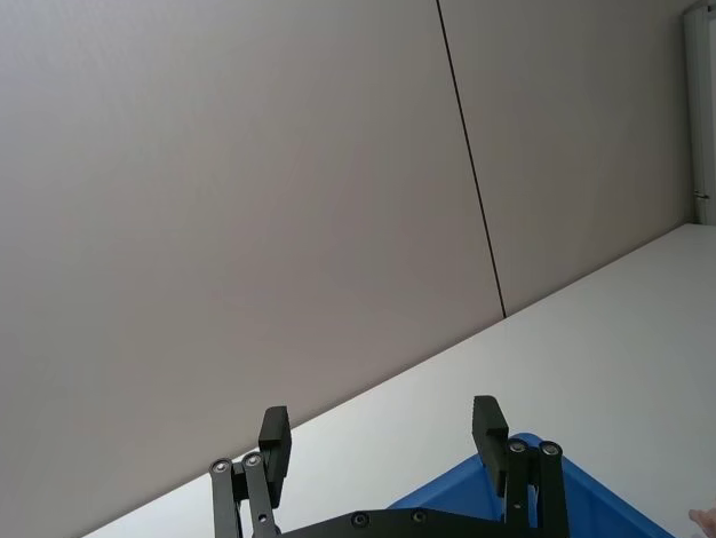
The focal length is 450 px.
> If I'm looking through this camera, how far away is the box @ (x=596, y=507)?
The camera is 29.5 centimetres from the box @ (x=596, y=507).
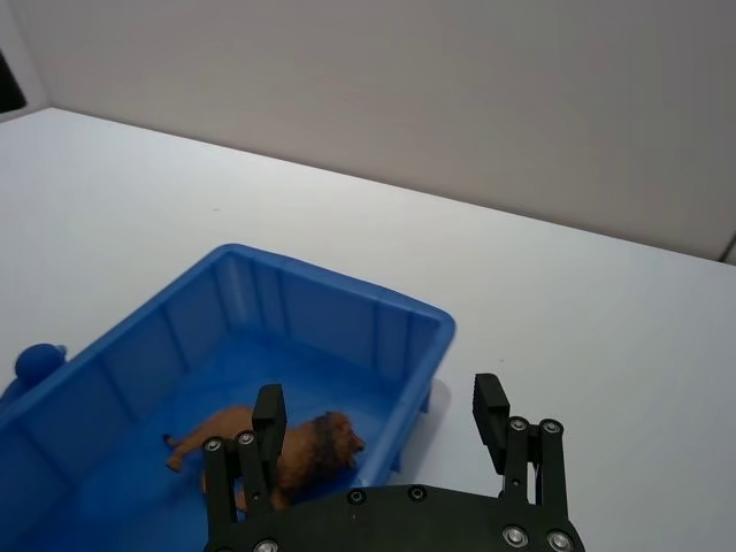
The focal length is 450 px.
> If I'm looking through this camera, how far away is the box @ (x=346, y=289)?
The camera is 29.0 centimetres from the box @ (x=346, y=289).
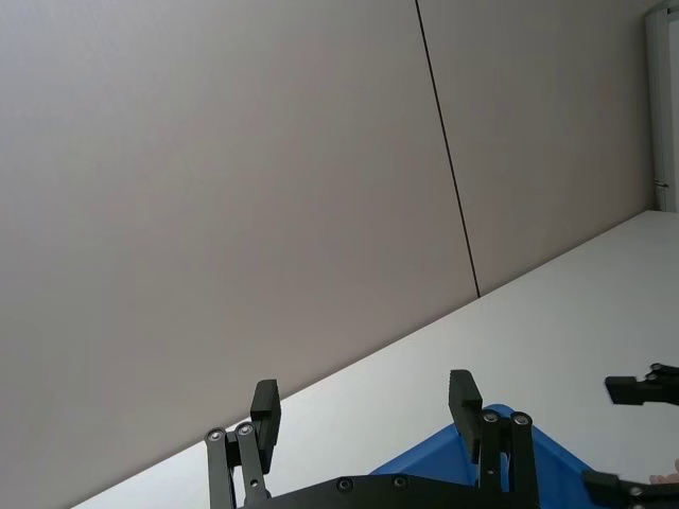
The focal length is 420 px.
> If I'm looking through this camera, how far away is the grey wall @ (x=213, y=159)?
The camera is 48.6 centimetres from the grey wall @ (x=213, y=159).
